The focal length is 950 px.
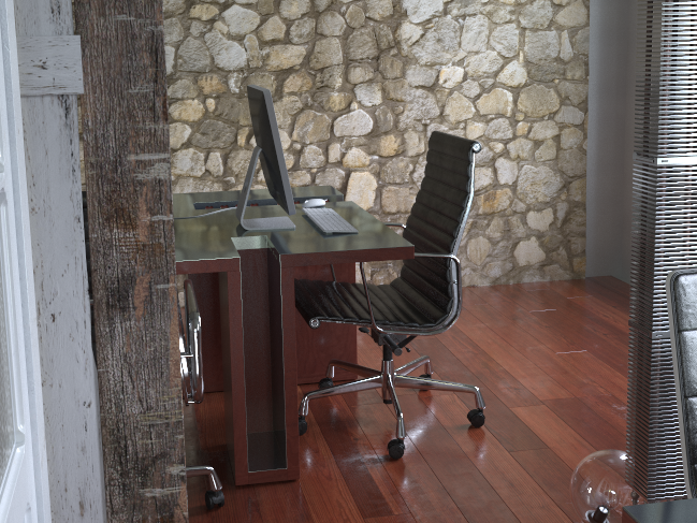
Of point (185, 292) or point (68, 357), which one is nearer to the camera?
point (68, 357)

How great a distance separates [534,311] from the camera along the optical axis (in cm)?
484

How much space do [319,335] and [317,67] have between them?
1.66m

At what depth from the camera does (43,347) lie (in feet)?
6.61

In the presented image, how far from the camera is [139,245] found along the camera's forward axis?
6.57 ft

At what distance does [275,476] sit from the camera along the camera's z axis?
3.03m

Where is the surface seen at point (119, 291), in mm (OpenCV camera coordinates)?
(-488, 64, 2017)

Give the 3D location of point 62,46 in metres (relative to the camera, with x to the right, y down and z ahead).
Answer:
(-0.58, -0.44, 1.88)

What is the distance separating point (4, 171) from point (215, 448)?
78.2 inches

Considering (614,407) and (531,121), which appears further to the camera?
(531,121)

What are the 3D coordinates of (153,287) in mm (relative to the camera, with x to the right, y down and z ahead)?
(-419, 55, 2030)

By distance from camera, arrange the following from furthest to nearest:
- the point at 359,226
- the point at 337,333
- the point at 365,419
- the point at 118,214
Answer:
1. the point at 337,333
2. the point at 365,419
3. the point at 359,226
4. the point at 118,214

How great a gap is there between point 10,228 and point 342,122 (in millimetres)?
3556

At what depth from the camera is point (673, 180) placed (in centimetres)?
215

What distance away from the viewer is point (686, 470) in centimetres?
185

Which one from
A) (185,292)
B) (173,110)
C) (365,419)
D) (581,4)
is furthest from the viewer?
(581,4)

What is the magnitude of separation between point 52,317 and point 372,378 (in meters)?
1.66

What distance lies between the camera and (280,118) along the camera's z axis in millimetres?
4885

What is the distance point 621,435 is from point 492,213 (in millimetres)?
2077

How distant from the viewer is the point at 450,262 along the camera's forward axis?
3.20 metres

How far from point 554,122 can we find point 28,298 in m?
4.06

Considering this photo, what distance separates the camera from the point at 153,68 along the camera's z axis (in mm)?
1928

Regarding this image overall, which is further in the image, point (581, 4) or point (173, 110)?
point (581, 4)
